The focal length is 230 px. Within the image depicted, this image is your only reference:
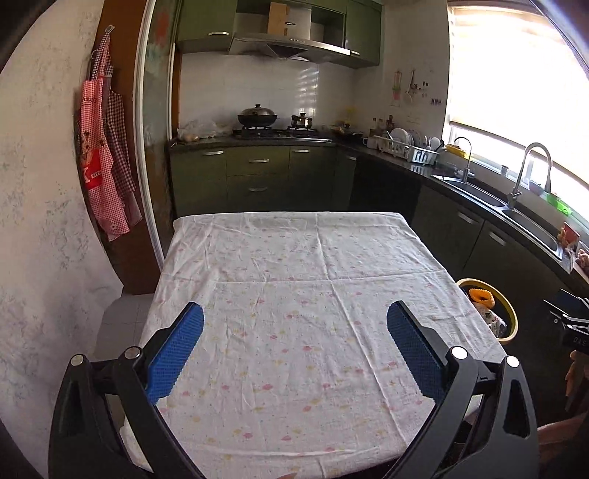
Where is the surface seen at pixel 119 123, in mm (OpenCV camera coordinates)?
(-766, -529, 675)

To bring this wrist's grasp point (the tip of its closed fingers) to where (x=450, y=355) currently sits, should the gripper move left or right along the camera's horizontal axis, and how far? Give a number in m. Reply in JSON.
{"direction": "right", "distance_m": 0.059}

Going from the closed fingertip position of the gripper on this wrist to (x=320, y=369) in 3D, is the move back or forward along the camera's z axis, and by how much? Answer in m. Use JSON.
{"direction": "forward", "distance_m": 0.123}

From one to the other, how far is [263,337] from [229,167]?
4.710 ft

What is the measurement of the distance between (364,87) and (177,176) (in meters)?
1.897

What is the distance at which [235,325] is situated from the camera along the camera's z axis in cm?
30.2

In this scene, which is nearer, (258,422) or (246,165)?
(258,422)

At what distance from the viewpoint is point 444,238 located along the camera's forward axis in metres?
0.900

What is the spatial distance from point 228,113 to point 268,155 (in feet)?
2.160

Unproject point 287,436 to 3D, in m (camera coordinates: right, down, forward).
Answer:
(-0.005, 0.205, 0.176)

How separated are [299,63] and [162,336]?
2326 millimetres

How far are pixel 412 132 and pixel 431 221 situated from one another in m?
0.955

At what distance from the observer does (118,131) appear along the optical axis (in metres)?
0.693

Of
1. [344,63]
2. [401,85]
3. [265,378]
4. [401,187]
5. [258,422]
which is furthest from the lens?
[344,63]

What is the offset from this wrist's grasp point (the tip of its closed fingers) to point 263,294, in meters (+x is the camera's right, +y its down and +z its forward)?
(-0.046, 0.049, 0.228)

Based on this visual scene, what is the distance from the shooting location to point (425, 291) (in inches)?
15.03

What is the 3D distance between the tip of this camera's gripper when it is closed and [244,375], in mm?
176

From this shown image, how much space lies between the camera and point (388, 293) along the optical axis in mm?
378

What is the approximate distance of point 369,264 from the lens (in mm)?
448

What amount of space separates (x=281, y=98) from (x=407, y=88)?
1.145m

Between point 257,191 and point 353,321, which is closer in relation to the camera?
point 353,321

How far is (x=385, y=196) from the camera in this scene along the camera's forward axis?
1.273 metres

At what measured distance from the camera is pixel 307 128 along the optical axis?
176.4 centimetres

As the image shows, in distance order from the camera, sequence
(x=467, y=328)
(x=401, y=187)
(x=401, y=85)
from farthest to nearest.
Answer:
1. (x=401, y=85)
2. (x=401, y=187)
3. (x=467, y=328)

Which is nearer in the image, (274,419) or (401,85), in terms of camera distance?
(274,419)

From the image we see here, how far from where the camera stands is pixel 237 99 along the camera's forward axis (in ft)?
5.463

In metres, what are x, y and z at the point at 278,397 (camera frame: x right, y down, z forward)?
(-0.016, 0.178, 0.217)
